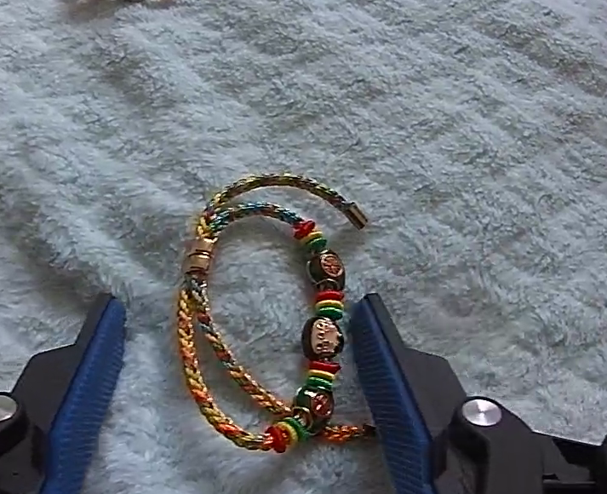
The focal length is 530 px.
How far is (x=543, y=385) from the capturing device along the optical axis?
0.12 meters

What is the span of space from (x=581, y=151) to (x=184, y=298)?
0.415 feet

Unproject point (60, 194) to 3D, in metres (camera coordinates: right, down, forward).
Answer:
(-0.062, -0.013, 0.123)

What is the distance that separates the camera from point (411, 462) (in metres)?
0.08

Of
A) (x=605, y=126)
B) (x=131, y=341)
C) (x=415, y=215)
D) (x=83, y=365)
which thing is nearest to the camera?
(x=83, y=365)

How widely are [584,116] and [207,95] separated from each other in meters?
0.12

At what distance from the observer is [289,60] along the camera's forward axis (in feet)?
0.49

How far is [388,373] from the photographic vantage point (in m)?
0.10

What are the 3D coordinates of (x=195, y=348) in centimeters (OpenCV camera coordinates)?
(-2.3, 2.2, 11.1)

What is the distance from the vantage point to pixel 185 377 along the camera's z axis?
108 millimetres

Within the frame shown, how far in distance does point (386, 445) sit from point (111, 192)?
0.09 meters

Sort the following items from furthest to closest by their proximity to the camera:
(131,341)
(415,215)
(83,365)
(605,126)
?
(605,126) > (415,215) > (131,341) > (83,365)

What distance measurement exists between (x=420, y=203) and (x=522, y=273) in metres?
0.03

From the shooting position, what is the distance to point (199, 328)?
11.3cm

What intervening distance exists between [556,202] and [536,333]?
0.04 meters

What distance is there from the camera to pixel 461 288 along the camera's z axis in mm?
125

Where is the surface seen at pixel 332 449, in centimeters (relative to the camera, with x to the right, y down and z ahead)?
(0.7, 4.3, 10.6)

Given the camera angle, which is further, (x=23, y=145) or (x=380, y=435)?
(x=23, y=145)

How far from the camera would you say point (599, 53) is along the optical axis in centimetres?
16.8

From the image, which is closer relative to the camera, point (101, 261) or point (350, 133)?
point (101, 261)

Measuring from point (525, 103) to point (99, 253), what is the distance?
0.13 metres

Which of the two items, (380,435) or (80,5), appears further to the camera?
(80,5)

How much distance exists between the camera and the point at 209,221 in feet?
0.41
